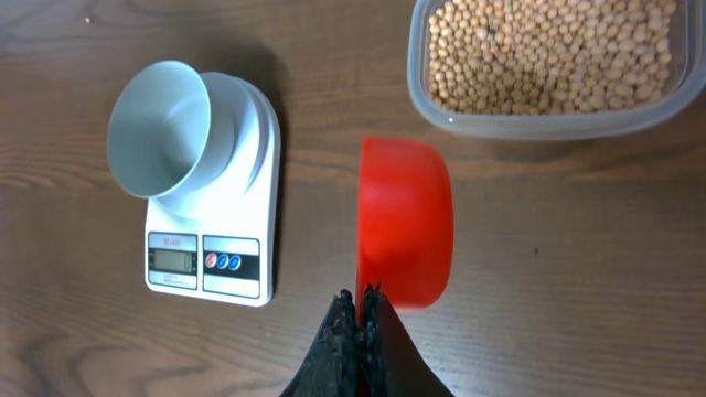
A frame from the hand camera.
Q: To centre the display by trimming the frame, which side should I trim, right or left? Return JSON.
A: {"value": "right"}
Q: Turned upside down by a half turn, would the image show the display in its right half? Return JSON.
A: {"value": "yes"}
